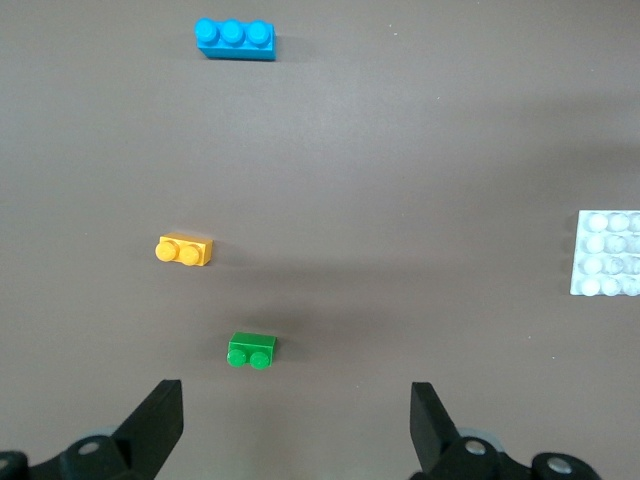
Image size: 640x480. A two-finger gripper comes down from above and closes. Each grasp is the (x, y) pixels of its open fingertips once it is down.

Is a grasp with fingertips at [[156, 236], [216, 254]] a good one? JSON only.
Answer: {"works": true}

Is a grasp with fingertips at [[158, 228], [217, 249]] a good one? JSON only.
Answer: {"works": true}

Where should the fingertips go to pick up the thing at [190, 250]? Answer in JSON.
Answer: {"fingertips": [[183, 265], [188, 231]]}

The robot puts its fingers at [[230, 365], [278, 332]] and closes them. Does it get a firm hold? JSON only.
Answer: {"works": true}

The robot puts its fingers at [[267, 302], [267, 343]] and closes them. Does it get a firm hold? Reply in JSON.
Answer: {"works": false, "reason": "finger_hits_object"}

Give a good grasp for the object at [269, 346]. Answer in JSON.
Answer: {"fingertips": [[224, 332], [276, 365]]}

